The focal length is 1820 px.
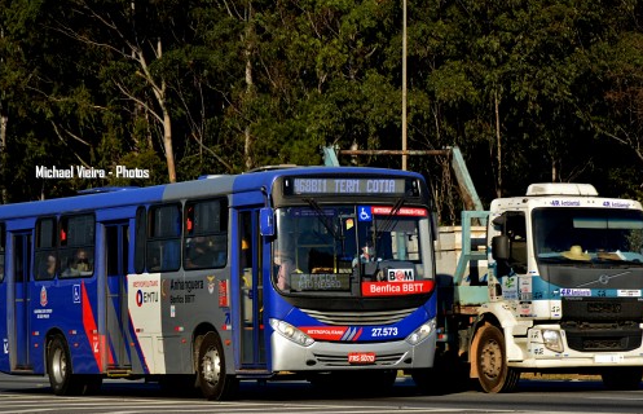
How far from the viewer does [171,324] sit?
81.1ft

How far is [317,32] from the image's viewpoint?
6112 cm

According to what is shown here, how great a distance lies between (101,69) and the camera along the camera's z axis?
67277 millimetres

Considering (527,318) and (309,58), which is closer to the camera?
(527,318)

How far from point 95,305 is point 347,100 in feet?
97.1

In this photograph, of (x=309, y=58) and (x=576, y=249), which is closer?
(x=576, y=249)

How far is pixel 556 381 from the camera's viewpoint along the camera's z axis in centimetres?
2928

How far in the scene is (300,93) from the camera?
62442 millimetres

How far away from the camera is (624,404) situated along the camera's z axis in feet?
64.3

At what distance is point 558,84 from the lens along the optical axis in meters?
52.9

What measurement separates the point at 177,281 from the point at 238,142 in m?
42.2

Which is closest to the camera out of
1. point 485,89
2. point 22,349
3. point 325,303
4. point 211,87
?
point 325,303

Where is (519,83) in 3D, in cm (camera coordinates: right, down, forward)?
(578, -361, 5305)

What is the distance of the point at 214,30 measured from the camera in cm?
6497

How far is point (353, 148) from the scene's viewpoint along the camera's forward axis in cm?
5705

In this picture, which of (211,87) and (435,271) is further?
(211,87)

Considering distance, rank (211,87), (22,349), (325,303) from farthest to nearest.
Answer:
(211,87)
(22,349)
(325,303)

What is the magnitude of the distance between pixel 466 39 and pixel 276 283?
3337 cm

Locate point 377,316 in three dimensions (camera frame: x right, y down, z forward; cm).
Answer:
(70, 137, 2279)

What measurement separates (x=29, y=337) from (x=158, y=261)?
4442 millimetres

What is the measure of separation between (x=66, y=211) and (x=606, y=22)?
32.2 meters

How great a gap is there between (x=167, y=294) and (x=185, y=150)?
152ft

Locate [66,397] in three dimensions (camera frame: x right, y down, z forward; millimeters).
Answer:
(-3536, 2647, 25283)
